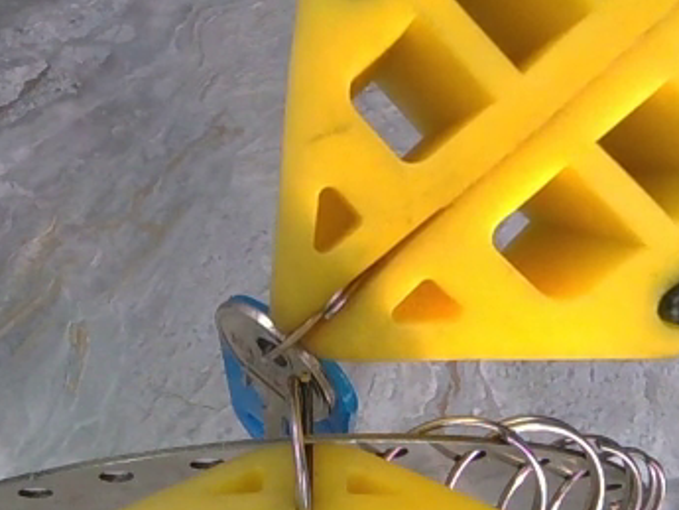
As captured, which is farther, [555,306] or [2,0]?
[2,0]

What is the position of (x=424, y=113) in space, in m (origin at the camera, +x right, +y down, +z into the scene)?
(0.009, -0.015, 0.083)

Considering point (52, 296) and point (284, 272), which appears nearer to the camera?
point (284, 272)

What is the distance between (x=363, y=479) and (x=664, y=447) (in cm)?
19.4

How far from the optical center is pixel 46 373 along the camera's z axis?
240 mm

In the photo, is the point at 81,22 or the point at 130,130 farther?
the point at 81,22

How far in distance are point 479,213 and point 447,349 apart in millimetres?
14

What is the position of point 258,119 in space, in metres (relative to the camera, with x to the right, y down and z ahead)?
(-0.032, -0.054, 0.302)

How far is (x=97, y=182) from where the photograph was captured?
27.9cm

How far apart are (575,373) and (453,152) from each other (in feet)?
0.670

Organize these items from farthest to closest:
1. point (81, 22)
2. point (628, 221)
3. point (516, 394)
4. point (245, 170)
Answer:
1. point (81, 22)
2. point (245, 170)
3. point (516, 394)
4. point (628, 221)

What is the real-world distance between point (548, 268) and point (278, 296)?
2.7 cm

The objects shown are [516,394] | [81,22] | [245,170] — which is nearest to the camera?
[516,394]

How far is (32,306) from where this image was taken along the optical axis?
0.823 ft

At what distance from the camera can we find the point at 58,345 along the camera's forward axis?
245 mm

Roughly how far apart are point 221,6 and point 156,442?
7.70 inches

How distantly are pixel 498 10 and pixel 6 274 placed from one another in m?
0.225

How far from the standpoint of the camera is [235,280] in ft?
0.865

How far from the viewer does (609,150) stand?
0.080 m

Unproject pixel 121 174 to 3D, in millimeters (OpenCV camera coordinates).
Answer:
(-82, -30, 282)

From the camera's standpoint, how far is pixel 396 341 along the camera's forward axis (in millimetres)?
78

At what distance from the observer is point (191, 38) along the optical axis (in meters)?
0.323

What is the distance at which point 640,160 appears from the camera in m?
0.078
